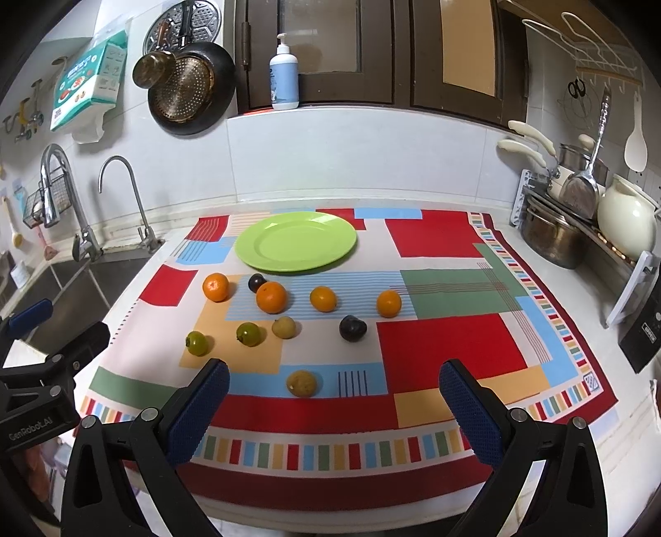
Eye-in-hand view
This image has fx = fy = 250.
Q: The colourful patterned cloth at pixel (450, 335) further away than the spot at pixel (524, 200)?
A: No.
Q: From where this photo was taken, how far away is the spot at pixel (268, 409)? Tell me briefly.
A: Close to 9in.
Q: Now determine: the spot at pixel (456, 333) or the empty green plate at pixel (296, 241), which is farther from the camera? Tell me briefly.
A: The empty green plate at pixel (296, 241) is the farther one.
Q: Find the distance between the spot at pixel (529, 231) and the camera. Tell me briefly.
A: 18in, roughly.
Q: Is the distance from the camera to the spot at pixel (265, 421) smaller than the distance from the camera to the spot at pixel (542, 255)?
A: Yes.
